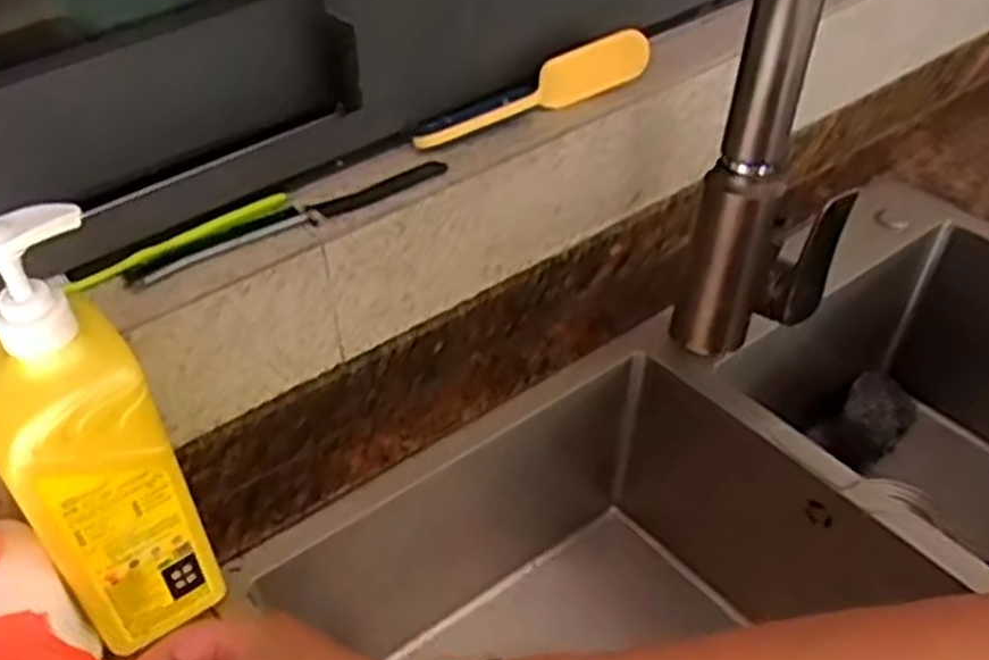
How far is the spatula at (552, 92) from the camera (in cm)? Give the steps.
Opposite edges: (412, 141), (650, 46)
True size ≈ 19.4 cm
Size in pixels = √((650 − 412)² + (141 − 46)²) = 256 px
Focal length ≈ 900 px
Depth = focal length × true size / size in pixels = 900 × 19.4 / 256 = 68.2 cm
